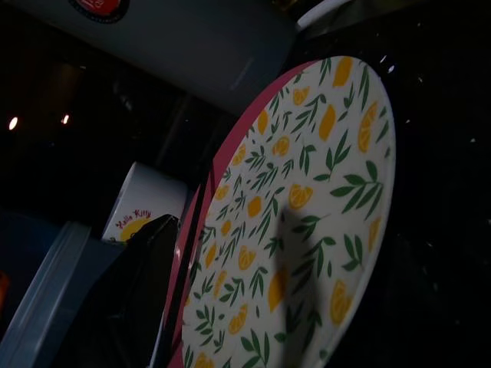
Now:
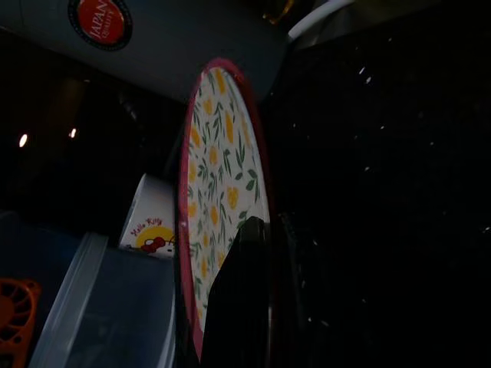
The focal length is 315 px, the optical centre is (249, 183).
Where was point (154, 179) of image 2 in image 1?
[145, 168]
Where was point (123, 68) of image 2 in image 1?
[118, 45]
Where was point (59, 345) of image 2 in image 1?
[26, 344]
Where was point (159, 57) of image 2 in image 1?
[158, 35]
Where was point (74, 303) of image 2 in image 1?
[46, 298]
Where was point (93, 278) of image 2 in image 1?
[70, 271]
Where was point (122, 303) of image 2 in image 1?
hidden
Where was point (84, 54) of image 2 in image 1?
[75, 26]
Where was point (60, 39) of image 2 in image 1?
[48, 6]
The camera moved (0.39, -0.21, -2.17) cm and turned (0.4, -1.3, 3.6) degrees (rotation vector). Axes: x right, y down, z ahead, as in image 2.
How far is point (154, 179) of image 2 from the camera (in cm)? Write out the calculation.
Match in image 1: (145, 168)
Lens distortion: small
With the camera's turn undone = (145, 168) rotated by (-0.4, 1.3, -3.6) degrees = (152, 177)
Parallax in x = 152 - 154 = -2 px, too small to triangulate
Estimated depth: about 34.9 cm
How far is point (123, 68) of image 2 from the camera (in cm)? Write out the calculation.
Match in image 1: (118, 45)
Lens distortion: small
With the camera's turn undone = (118, 45) rotated by (-0.4, 1.3, -3.6) degrees = (118, 57)
Parallax in y = 57 - 68 = -11 px
Pixels from centre = 57 - 183 = -126 px
Depth = (focal length * move down - pixels from centre * move ahead) / parallax = (315 * (-0.21) - (-126) * (-2.17)) / (-11) = (-66.15 - 273.42) / (-11) = -339.57 / (-11) = 30.9 cm
